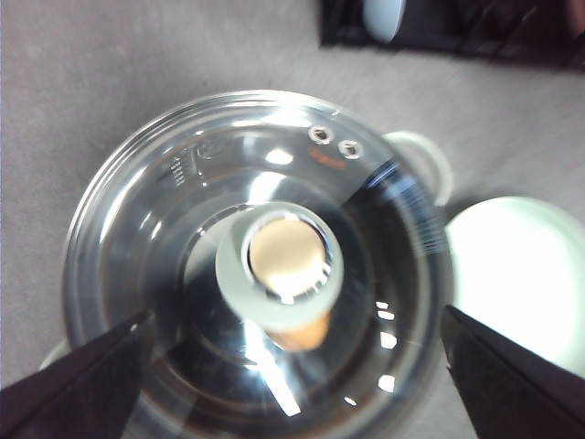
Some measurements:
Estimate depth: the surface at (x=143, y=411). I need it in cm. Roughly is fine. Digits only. 23
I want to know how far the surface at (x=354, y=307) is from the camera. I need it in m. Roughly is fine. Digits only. 0.36
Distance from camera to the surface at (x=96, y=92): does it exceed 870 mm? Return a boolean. False
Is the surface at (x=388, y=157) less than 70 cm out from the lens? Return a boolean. True
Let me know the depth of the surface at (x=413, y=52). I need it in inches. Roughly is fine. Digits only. 20
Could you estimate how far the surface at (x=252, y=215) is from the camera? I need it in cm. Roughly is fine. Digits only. 22
